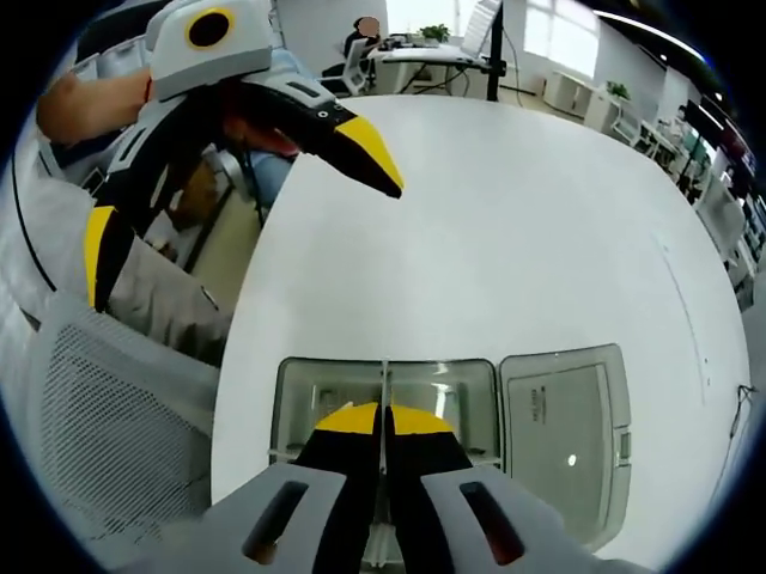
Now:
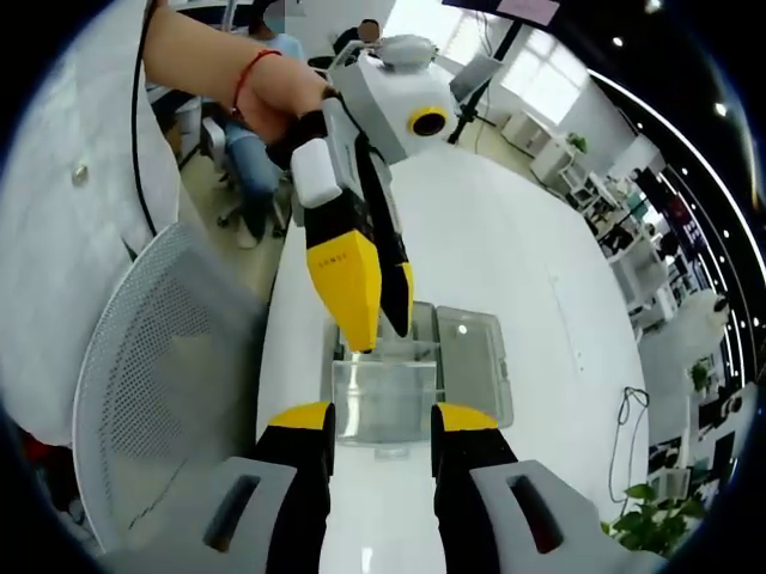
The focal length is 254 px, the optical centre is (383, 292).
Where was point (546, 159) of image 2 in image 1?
[595, 116]
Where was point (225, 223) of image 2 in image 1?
hidden
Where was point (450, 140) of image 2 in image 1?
[488, 101]
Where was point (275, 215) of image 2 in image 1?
hidden
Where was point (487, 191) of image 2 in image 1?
[551, 143]
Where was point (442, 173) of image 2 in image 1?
[484, 129]
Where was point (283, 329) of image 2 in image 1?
[233, 410]
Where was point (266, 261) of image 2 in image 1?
hidden
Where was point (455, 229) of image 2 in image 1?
[521, 195]
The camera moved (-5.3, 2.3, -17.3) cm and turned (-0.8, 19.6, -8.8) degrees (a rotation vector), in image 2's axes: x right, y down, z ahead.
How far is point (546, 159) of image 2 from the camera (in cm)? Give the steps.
Same point in image 1: (595, 116)
Lens distortion: too large to triangulate
Estimated depth ≈ 278.0 cm
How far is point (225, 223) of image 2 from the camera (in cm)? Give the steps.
Same point in image 1: hidden, so can't triangulate
Estimated depth ≈ 109.8 cm
